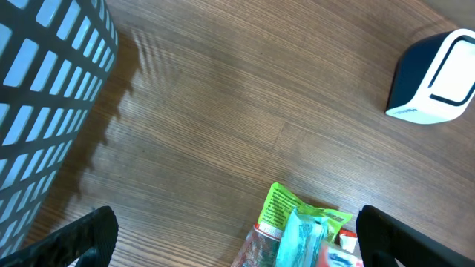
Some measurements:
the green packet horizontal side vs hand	right
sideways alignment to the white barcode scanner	right 263 mm
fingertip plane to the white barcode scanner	247 mm
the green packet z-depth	335 mm
